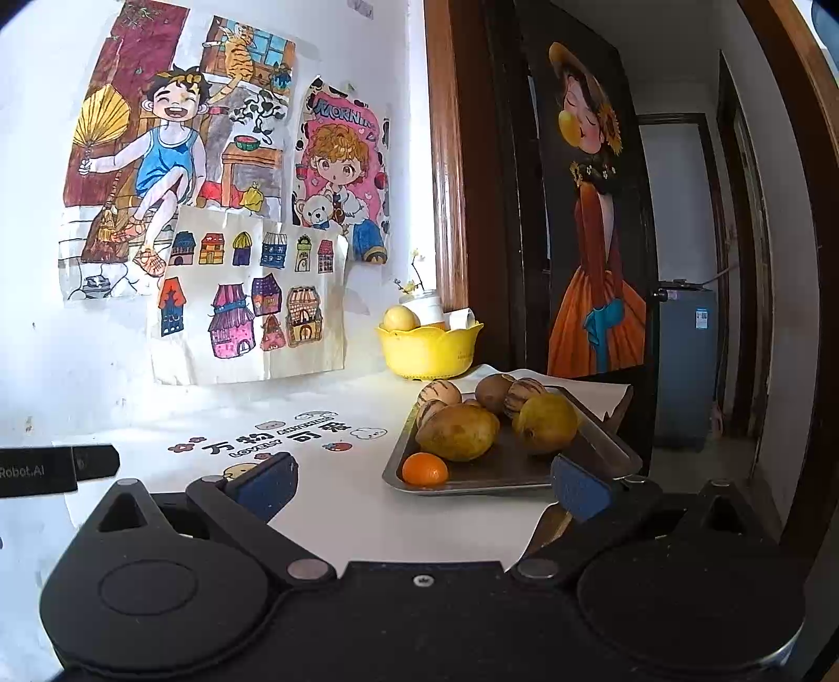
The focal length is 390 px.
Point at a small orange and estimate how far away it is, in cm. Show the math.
Pixel: (425, 468)
Endpoints: (401, 470), (448, 470)
Size in pixels = 448 - 401 = 47 px
True size: about 3.4 cm
Depth = focal length * true size / size in pixels = 390 * 3.4 / 47 = 28.2 cm
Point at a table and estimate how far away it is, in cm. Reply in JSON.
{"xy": [336, 472], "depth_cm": 32.7}
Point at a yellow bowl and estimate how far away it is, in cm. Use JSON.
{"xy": [428, 352], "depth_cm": 68.4}
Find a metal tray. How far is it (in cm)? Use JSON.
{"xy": [472, 486], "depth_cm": 27.1}
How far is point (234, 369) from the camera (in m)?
0.54
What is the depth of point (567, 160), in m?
1.06
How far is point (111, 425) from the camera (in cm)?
39.2
